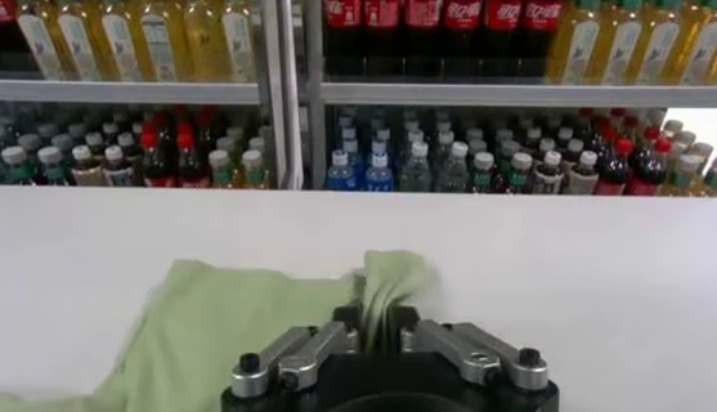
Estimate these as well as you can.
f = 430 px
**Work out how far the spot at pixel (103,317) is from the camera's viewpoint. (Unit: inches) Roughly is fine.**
About 9 in

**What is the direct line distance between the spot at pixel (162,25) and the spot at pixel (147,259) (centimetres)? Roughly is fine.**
About 66 cm

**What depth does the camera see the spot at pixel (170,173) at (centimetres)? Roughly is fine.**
About 91 cm

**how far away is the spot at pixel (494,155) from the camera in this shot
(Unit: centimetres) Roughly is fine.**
About 97 cm

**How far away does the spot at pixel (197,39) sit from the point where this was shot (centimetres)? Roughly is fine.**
About 79 cm

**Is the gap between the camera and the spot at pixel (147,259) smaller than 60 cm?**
Yes

